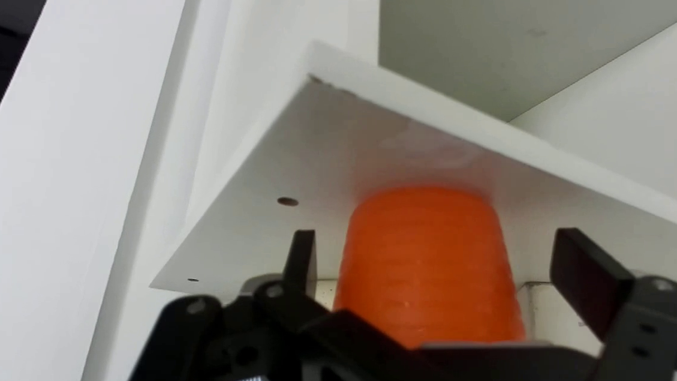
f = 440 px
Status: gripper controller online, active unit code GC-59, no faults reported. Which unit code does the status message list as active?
GC-59
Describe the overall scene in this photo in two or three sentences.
A black two-fingered gripper is reaching into a white cabinet or shelving unit, seen from a tilted, low angle. Between its fingers is a bright orange, ridged, rounded object that looks like an upside-down cup, just beneath a white shelf board. The board has small dark holes in its underside.
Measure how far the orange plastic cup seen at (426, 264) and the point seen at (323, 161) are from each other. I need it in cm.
4.6 cm
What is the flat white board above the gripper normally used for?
Holding or storing things
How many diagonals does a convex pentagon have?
A convex pentagon has five diagonals.
